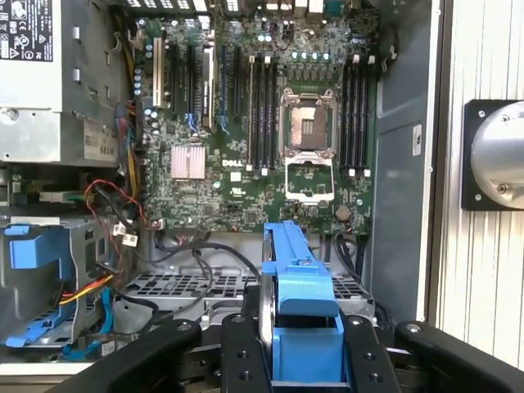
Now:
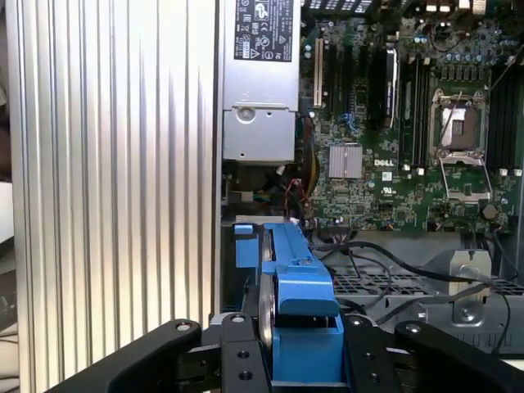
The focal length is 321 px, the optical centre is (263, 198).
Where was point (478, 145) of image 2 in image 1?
[330, 145]
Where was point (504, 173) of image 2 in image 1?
[352, 174]
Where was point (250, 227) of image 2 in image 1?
[26, 228]
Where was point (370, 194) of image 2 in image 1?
[218, 195]
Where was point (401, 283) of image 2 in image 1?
[236, 286]
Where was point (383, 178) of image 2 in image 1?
[232, 179]
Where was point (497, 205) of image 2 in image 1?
[352, 206]
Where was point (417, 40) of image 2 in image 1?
[261, 38]
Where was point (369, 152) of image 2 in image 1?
[217, 152]
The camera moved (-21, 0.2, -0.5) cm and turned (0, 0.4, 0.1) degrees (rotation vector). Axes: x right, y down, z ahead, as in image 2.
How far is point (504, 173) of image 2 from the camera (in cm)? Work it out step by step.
Same point in image 1: (352, 174)
Lens distortion: small
Without the rotation = (352, 174) rotated by (0, -0.4, -0.1) degrees = (350, 174)
Shift in x = 350 - 504 = -154 px
Pixels from centre = 350 - 263 = 87 px
Depth = (focal length * move right - pixels from centre * move ahead) / shift = (321 * (-21) - 87 * (-0.5)) / (-154) = (-6741 - (-43.5)) / (-154) = -6697.5 / (-154) = 43.5 cm
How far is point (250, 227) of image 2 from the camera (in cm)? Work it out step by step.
Same point in image 1: (26, 228)
Lens distortion: small
Without the rotation = (26, 228) rotated by (0, -0.4, -0.1) degrees = (23, 229)
Shift in x = 23 - 250 = -227 px
Pixels from centre = 23 - 263 = -240 px
Depth = (focal length * move right - pixels from centre * move ahead) / shift = (321 * (-21) - (-240) * (-0.5)) / (-227) = (-6741 - 120) / (-227) = -6861 / (-227) = 30.2 cm
